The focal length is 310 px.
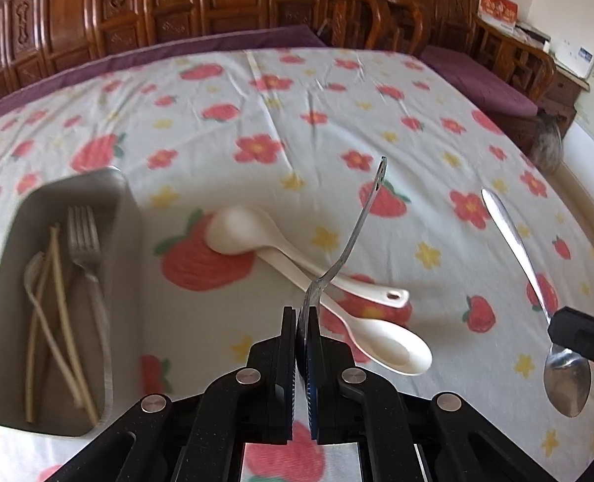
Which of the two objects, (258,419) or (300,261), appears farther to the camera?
(300,261)

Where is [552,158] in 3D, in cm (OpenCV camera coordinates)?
(142.4, -46.0, 121.0)

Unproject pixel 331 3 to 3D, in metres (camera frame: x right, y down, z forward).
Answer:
(0.118, -0.833, 0.822)

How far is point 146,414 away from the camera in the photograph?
6.2 centimetres

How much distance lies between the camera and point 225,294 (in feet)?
0.722

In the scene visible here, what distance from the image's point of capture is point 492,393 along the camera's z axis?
0.587 feet

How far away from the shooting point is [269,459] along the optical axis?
0.153 meters

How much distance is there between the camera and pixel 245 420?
69 mm

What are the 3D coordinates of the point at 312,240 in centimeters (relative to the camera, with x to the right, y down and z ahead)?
(1.3, 0.0, 25.6)

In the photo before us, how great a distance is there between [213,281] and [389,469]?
19.8cm

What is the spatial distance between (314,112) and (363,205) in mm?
172

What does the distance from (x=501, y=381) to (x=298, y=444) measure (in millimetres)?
166

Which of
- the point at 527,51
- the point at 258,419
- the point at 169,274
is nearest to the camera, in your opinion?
the point at 258,419

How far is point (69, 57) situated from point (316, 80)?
1153mm

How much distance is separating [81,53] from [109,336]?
51.94 inches

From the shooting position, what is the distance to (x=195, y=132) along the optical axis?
342mm

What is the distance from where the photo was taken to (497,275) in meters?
0.245

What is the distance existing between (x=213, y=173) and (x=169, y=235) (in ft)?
0.278

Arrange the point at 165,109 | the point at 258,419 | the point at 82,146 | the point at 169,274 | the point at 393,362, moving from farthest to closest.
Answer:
the point at 165,109 > the point at 82,146 > the point at 169,274 > the point at 393,362 > the point at 258,419

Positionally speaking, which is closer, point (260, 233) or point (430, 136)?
point (260, 233)

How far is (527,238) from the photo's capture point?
10.93 inches

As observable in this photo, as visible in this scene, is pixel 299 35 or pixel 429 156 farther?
pixel 299 35

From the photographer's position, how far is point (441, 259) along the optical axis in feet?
0.828
